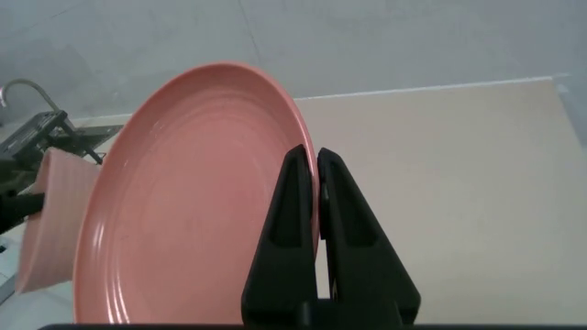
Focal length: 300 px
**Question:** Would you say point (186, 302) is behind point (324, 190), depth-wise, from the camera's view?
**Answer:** Yes.

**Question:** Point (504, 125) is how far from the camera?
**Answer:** 48.2 cm.

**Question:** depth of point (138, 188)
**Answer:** 18.0 cm.

